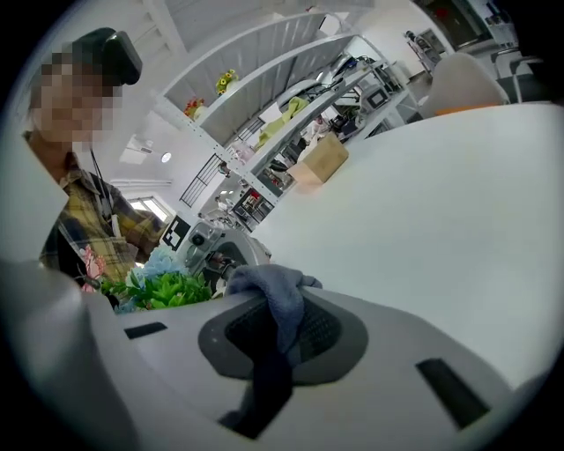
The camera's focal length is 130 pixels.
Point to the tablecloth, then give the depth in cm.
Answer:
Not in view
Say which is nearer to the lens: the blue-grey cloth or the point at <330, 181>.
Answer:
The blue-grey cloth
